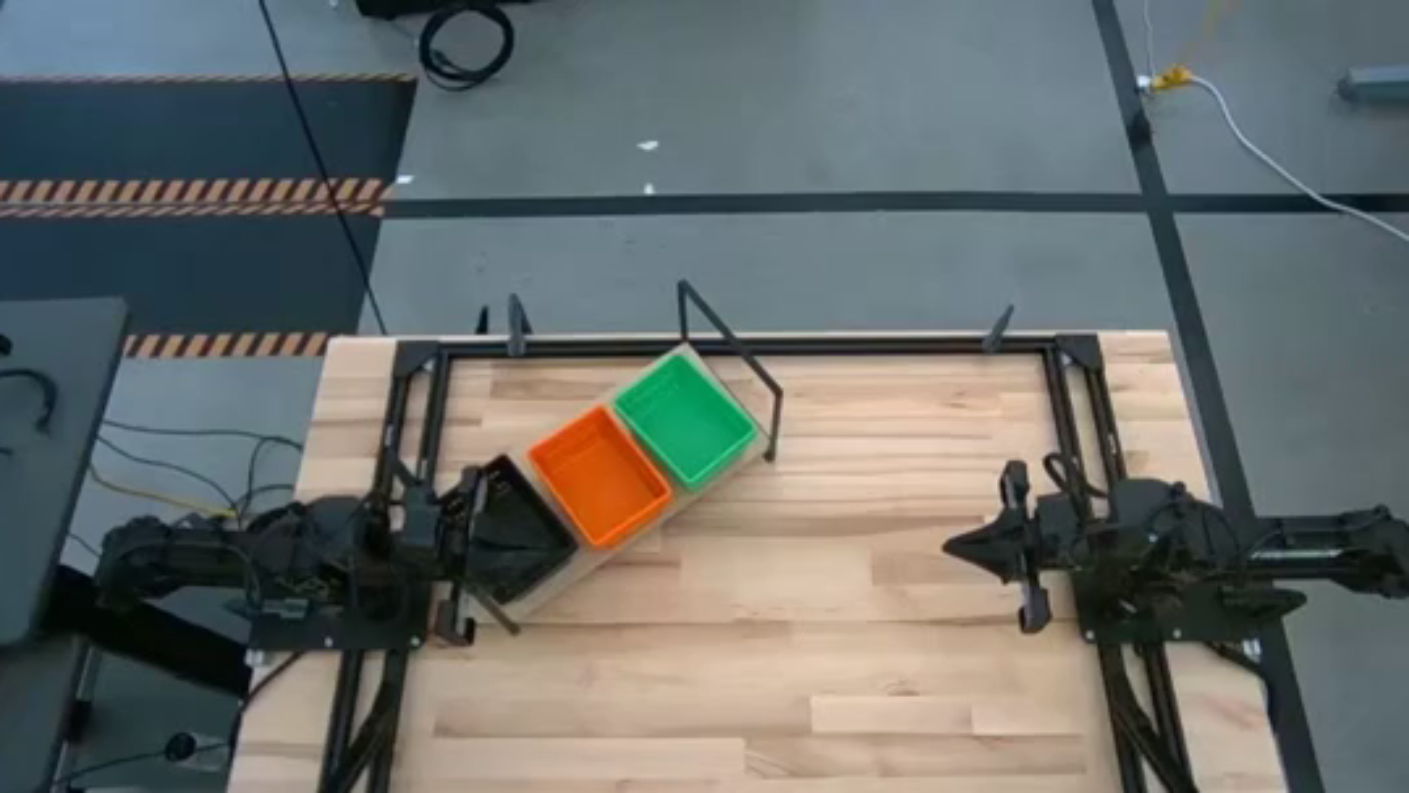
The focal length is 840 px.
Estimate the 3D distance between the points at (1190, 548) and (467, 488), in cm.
73.9
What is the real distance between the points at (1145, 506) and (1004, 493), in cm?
17.9
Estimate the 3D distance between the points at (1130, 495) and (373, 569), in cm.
74.7
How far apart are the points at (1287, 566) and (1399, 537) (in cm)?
12.2
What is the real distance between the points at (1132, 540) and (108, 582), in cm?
105.4
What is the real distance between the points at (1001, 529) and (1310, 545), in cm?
30.7
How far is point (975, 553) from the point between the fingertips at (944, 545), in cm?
3.4
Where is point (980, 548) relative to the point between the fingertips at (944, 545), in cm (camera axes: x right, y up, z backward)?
3.4, -0.1, 1.7
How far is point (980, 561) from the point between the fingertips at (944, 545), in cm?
4.2
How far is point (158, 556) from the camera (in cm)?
85.7
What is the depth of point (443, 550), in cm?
83.0
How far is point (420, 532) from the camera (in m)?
0.784
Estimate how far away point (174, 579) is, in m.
0.923
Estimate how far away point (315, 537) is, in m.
0.771
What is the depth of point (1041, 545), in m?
0.856
